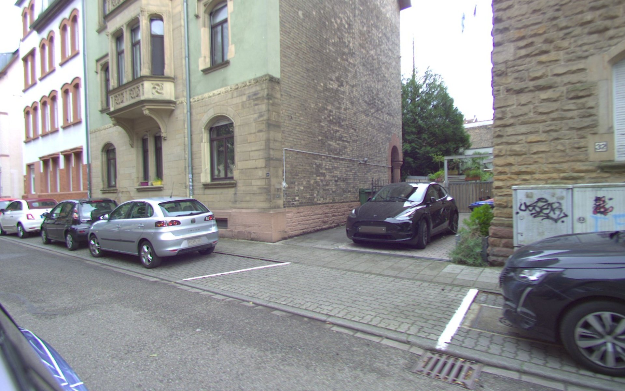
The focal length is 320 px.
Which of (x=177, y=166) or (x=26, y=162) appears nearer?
(x=177, y=166)

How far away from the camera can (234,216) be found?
32.3 feet

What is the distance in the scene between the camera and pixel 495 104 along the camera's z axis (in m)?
5.77

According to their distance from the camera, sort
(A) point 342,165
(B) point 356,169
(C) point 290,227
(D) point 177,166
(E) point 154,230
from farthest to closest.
(B) point 356,169 > (A) point 342,165 > (D) point 177,166 > (C) point 290,227 > (E) point 154,230

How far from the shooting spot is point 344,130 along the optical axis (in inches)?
490

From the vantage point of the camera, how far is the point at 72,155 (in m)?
17.5

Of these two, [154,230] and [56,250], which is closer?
[154,230]

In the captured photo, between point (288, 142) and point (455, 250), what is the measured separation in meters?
5.40

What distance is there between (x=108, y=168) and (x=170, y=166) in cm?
604

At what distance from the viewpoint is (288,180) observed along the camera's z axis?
31.6ft

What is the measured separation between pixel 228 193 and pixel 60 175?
47.6ft

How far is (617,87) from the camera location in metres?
4.92

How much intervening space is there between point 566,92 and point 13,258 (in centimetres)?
1263

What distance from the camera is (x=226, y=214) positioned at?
1009cm

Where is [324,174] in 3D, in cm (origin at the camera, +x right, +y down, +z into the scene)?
(59, -66, 1130)

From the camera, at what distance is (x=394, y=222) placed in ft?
24.4

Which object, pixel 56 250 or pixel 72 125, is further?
pixel 72 125

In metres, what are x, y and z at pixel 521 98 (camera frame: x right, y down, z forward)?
(3.68, -1.60, 5.59)

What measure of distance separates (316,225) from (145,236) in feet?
17.9

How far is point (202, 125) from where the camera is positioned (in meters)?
10.8

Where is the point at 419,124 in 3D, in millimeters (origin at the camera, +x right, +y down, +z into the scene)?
(8469, -5128, 24535)

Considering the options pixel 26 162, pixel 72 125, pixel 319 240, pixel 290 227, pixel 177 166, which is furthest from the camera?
pixel 26 162

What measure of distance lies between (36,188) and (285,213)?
20.8 m
